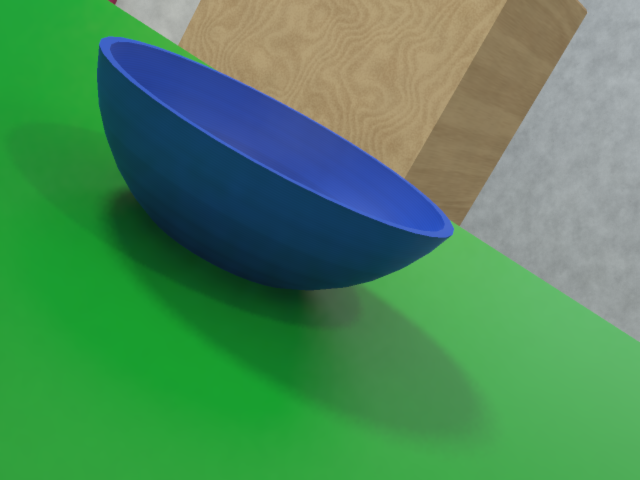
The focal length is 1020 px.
Is the separation between the point at <323, 172> and the camera under 10 cm?
Answer: no
what's the real distance the point at <424, 219> to the bowl at <246, 194>
Answer: 8.2 cm
How far into the scene is the bowl at <246, 194>, counting from the camera?
Answer: 23.9 cm
How far does the camera sit from the point at <625, 249>?
Answer: 354.2 cm
Give the depth of the point at <521, 15> relative to the camera.
Answer: 138.1 cm
Depth of the point at <170, 235> from the viewer?
Answer: 27.2 cm
Tell me the distance from the camera to the point at <182, 43>.
Answer: 151.1 cm
What distance is the point at <312, 171> from the camera at?
Answer: 33.5 cm
